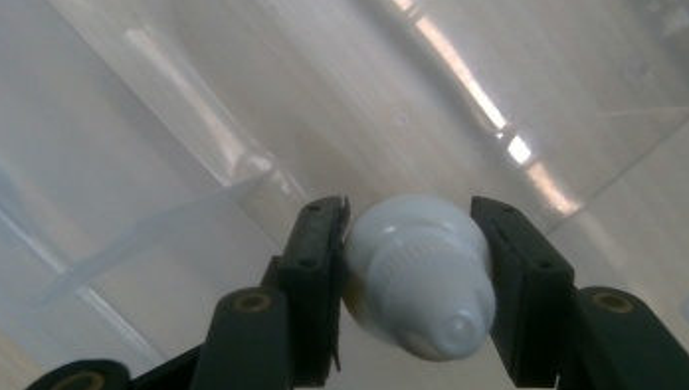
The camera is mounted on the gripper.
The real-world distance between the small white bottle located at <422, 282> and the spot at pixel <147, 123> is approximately 142 mm.
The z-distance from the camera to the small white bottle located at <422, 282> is 71 mm.
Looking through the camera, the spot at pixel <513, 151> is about 167 mm away.
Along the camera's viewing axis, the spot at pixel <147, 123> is 172 mm out.
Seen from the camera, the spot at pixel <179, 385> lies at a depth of 65 mm.
